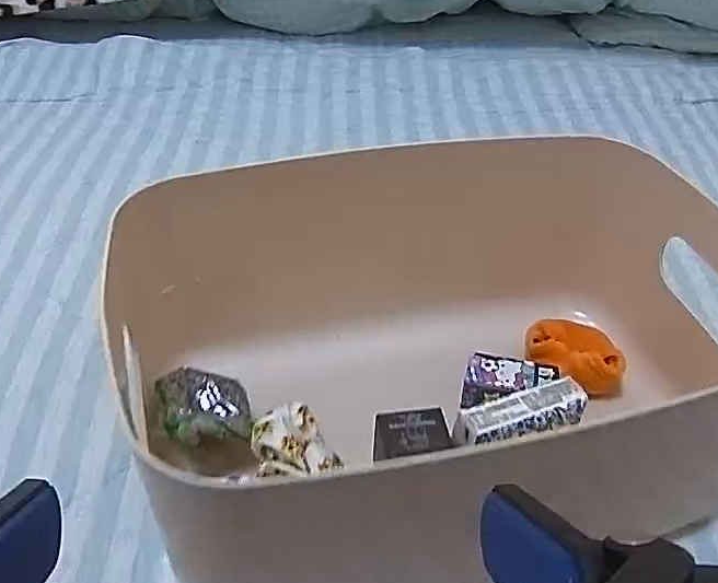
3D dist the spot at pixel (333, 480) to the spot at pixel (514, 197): 0.257 m
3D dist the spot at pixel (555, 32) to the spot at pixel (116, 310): 0.713 m
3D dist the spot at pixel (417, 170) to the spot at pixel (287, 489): 0.230 m
